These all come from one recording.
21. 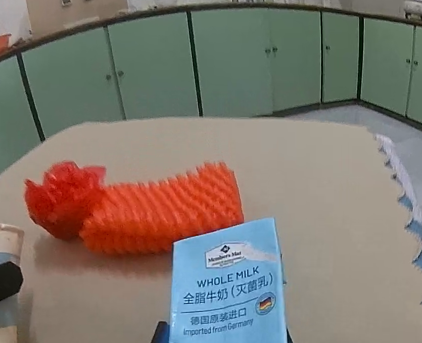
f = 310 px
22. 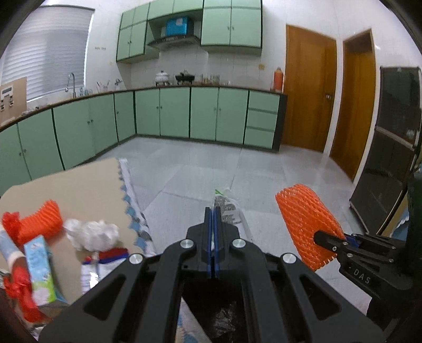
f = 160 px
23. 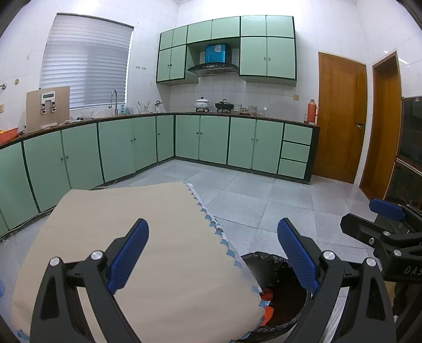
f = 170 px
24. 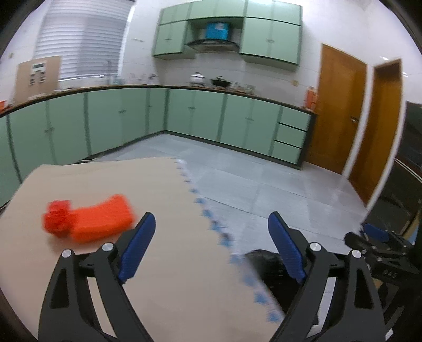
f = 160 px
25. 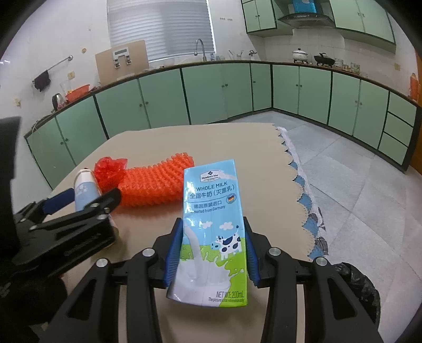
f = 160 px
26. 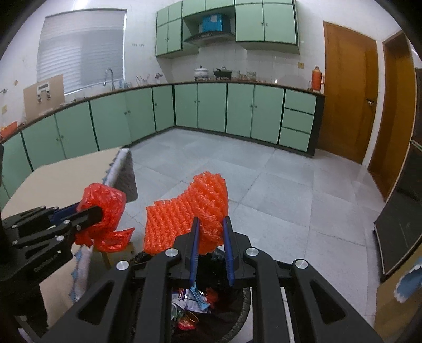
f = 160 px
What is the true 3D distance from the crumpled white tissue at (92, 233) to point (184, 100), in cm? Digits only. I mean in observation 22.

207.8

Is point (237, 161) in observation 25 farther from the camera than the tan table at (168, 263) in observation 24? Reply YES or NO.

YES.

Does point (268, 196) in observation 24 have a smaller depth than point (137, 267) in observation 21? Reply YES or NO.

NO.

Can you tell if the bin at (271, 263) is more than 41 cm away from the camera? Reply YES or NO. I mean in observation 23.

YES.

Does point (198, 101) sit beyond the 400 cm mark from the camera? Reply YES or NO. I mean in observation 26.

NO.

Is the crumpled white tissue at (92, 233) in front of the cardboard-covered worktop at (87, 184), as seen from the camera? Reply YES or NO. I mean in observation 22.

YES.

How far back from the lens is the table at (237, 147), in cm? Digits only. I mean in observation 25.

29.3

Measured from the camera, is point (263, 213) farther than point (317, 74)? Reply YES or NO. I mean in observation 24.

NO.

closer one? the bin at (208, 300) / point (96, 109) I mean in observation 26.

bin at (208, 300)

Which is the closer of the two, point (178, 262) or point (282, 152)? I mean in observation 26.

point (178, 262)

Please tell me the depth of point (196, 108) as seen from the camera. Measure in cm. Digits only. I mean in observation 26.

220.3

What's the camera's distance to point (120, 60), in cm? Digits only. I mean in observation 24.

165.7

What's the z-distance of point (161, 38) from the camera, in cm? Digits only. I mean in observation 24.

194.8

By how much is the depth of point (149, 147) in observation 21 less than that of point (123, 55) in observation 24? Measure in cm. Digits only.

125.5

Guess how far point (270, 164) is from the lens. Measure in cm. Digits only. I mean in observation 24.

197.3

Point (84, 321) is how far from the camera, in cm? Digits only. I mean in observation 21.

16.9

